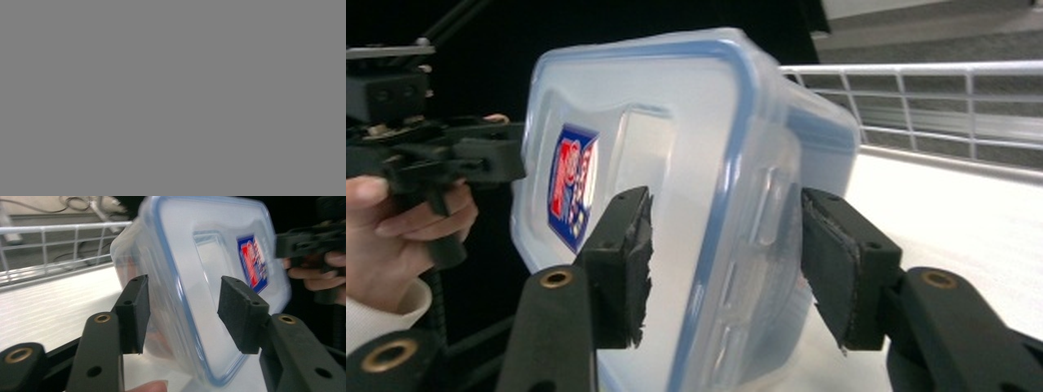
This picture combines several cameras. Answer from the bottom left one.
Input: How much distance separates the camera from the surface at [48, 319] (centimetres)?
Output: 14.1 centimetres
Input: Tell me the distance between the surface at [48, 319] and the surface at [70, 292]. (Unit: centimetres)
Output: 3.2 centimetres
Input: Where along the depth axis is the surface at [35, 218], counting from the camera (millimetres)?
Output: 1342 millimetres
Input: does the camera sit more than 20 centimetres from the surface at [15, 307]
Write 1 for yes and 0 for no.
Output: 0
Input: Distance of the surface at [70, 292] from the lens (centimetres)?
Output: 16.4 centimetres
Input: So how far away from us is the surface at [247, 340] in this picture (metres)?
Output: 0.083 metres
